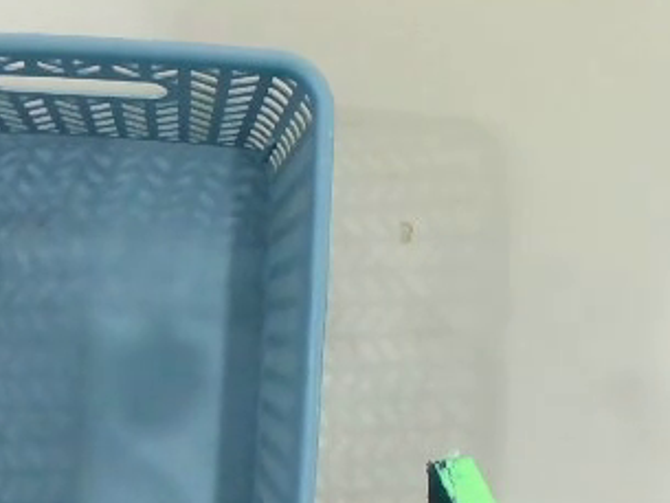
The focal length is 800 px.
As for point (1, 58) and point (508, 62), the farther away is point (508, 62).
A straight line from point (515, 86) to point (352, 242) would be 0.143 m long.
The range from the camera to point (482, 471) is 0.447 m.
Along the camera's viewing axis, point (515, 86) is 0.475 m out.
